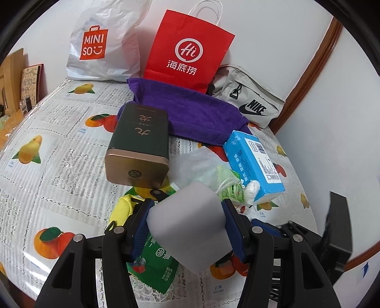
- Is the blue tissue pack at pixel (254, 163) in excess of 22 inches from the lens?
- No
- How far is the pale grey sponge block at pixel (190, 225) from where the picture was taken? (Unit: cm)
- Around 8.5 centimetres
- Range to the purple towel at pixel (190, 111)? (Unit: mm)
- Around 394 millimetres
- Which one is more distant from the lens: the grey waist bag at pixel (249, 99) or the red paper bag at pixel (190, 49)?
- The grey waist bag
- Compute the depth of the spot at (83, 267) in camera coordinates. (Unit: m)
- Around 0.041 metres
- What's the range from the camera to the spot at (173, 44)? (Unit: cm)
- Around 32.9 centimetres
